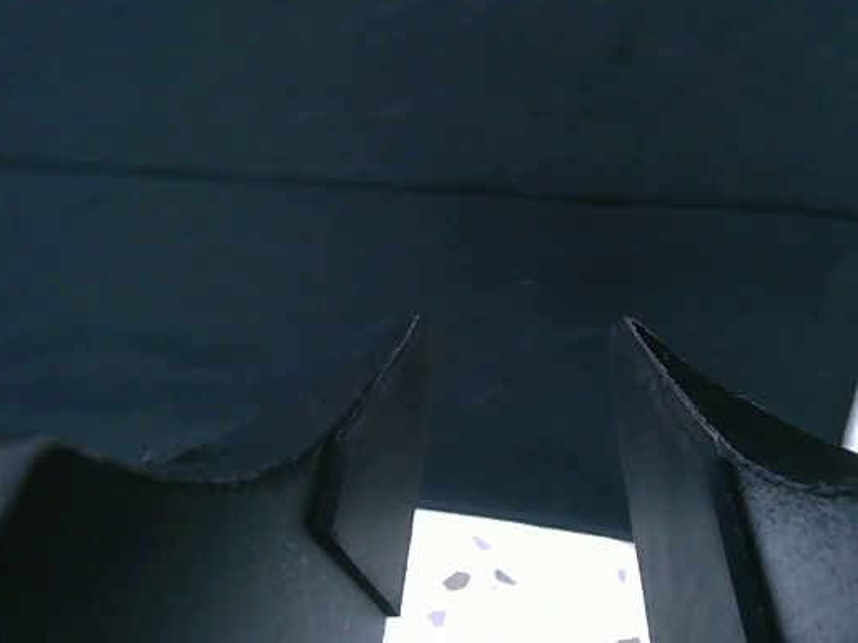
Ignoring sideways offset, the black cloth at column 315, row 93 is ahead of the fingertips along the approach axis by 7.3 cm.
The off-center distance of the black cloth from the gripper centerline is 5.9 cm left.
